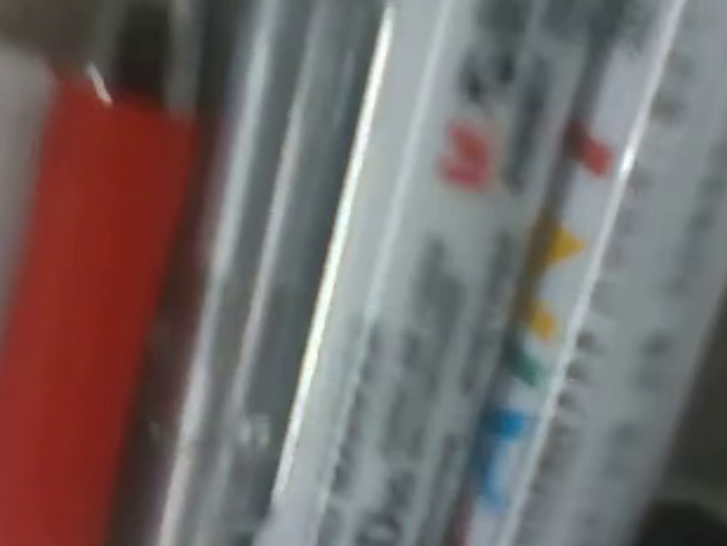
(1) Camera-to-point (245, 187) range? A rough figure will do. Use a full sentence.
Solution: The camera sees point (245, 187) at a depth of 113 millimeters.
(2) Checking: how far is point (681, 325) from my camera right now? A rough figure will do. Use a full sentence.
Solution: Seen from the camera, point (681, 325) lies at a depth of 116 millimeters.
(3) i need the depth for point (591, 382)
A rough figure will do. Use a full sentence.
Solution: The camera is separated from point (591, 382) by 115 millimeters.
(4) Next, the distance between point (48, 328) and point (245, 187). A rough figure will do. Use a full sentence.
Solution: The 3D distance between point (48, 328) and point (245, 187) comes to 21 millimeters.
